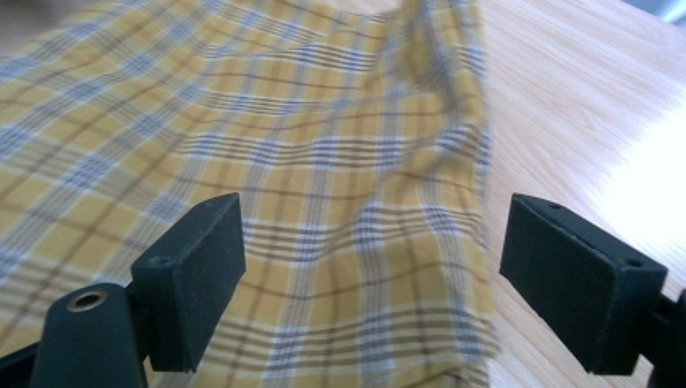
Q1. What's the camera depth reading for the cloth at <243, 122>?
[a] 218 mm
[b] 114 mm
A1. a

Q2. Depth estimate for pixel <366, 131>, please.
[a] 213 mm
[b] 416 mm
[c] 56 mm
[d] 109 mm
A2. a

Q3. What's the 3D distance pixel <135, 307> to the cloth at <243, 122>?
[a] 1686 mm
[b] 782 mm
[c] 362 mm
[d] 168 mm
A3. d

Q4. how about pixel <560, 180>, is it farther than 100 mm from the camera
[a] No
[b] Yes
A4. b

